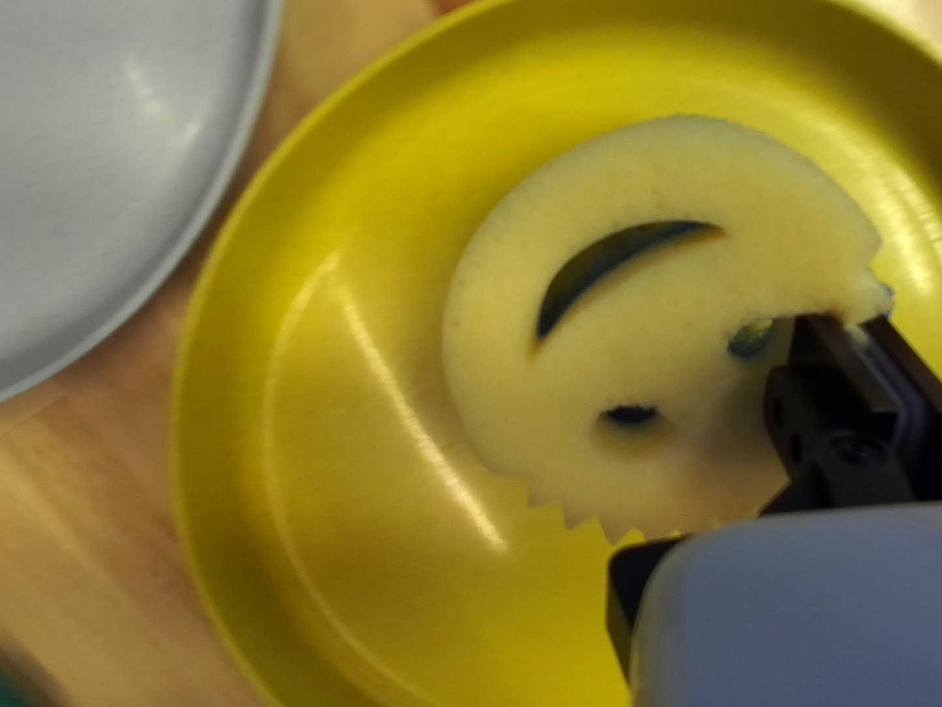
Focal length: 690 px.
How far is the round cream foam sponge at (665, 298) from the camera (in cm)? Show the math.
Physical size ~ 9.7 cm
Edges: (539, 503), (766, 135)
Size in the image = sqrt((766 - 539)**2 + (503 - 135)**2) = 432 px
Depth = focal length * physical size / size in the image = 690 * 9.7 / 432 = 15.5 cm
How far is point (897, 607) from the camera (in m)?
0.067
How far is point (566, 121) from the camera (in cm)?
18.3
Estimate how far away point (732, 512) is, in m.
0.170
